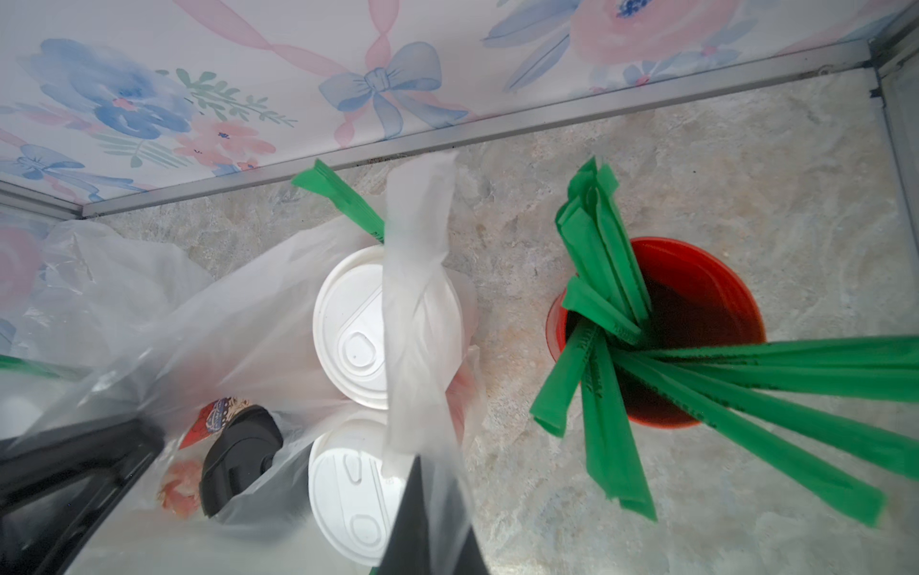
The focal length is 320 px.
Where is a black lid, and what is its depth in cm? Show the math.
Position in the image: (240, 456)
Edges: (216, 441), (253, 481)
Size in pixels = sqrt((253 - 216)**2 + (481 - 441)**2) = 54 px
Physical size ~ 3.9 cm
Distance from the camera = focal length * physical size / size in pixels = 320 * 3.9 / 54 = 23.1 cm
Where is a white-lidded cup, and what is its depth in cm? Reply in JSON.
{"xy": [349, 300], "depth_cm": 14.7}
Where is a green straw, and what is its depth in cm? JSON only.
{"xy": [700, 406], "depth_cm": 17.4}
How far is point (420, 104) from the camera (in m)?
0.396
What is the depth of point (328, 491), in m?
0.158
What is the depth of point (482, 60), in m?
0.338
